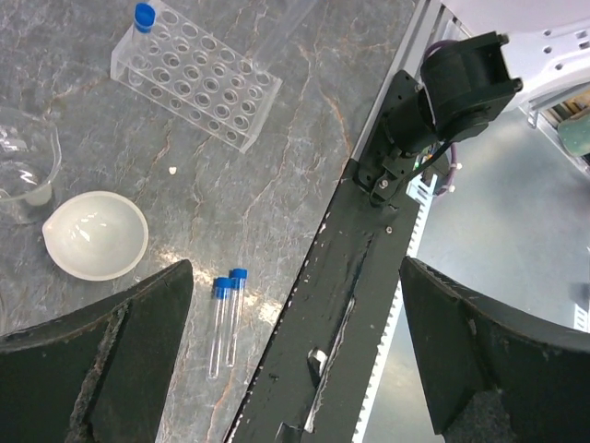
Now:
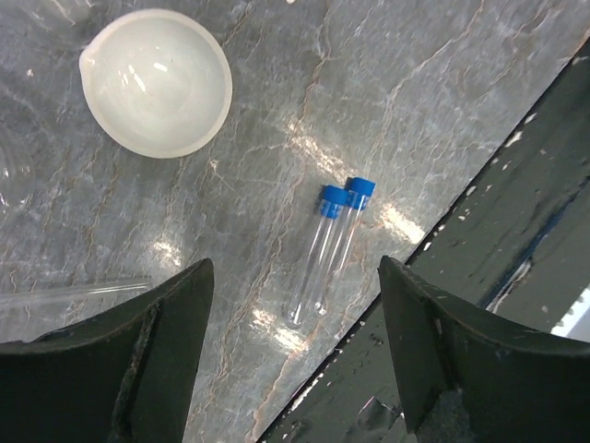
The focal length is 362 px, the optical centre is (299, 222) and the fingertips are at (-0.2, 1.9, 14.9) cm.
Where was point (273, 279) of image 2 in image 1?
[192, 351]
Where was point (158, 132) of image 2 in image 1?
[98, 264]
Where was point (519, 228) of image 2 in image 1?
[342, 279]
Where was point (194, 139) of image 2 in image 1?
[125, 265]
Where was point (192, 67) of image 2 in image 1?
[119, 221]
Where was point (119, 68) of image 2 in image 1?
[69, 228]
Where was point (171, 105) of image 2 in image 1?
[107, 246]
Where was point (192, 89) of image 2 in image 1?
[120, 234]
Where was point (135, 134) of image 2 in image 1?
[82, 267]
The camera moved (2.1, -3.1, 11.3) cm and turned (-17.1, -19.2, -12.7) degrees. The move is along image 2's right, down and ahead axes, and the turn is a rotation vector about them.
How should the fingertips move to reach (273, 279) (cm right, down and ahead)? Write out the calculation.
Match in image 1: (192, 351)
Lens distortion: small
Without the rotation = (192, 351) rotated by (17.1, 19.2, 12.7) degrees = (307, 224)
Shift in y = 224 − 279 = -55 px
Pixels from centre = 224 − 222 = 2 px
Depth = (focal length × move down − pixels from centre × move ahead) ÷ shift = (362 × (-3.1) − 2 × 11.3) ÷ (-55) = (-1122.2 − 22.6) ÷ (-55) = -1144.8 ÷ (-55) = 20.8 cm
Right of the camera = (x − centre x) × depth ÷ focal length = (273 − 299) × 20.8 ÷ 362 = -1.5 cm
Down from the camera = (y − centre y) × depth ÷ focal length = (279 − 222) × 20.8 ÷ 362 = 3.3 cm
Offset = (right, down, depth) − fingertips = (-1.5, 3.3, 20.8) − (-0.2, 1.9, 14.9) = (-1.3, 1.4, 5.9) cm
Would the fingertips close on that exact spot? no
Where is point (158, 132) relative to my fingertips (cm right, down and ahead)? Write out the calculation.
Match in image 1: (98, 264)
Lens distortion: small
Without the rotation = (98, 264) rotated by (17.1, 19.2, 12.7) degrees = (241, 128)
Shift in x = 241 − 158 = 83 px
Pixels from centre = 241 − 299 = -58 px
Depth = (focal length × move right − pixels from centre × move ahead) ÷ shift = (362 × 2.1 − (-58) × 11.3) ÷ 83 = (760.2 − (-655.4)) ÷ 83 = 1415.6 ÷ 83 = 17.1 cm
Right of the camera = (x − centre x) × depth ÷ focal length = (158 − 299) × 17.1 ÷ 362 = -6.7 cm
Down from the camera = (y − centre y) × depth ÷ focal length = (132 − 222) × 17.1 ÷ 362 = -4.3 cm
Offset = (right, down, depth) − fingertips = (-6.7, -4.3, 17.1) − (-0.2, 1.9, 14.9) = (-6.5, -6.2, 2.2) cm
Would the fingertips close on that exact spot? no
